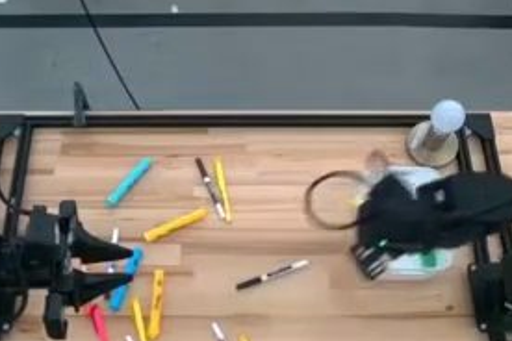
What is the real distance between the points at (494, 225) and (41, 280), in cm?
53.3
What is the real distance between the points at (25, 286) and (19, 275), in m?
0.018
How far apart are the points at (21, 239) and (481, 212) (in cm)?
53.9
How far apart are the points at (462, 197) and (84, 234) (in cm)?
45.5
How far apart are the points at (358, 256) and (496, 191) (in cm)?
21.7
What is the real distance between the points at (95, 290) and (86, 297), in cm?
1.5
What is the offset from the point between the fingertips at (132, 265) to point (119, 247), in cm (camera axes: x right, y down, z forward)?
-1.7, -2.3, 0.6
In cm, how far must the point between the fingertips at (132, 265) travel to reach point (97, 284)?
5.2
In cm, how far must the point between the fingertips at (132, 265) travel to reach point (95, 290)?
5.4
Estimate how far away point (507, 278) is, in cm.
91.8
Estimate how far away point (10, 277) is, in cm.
70.0
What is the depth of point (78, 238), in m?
0.733
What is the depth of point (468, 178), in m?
0.681
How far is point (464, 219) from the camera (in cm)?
66.5
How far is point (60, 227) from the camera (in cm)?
76.0
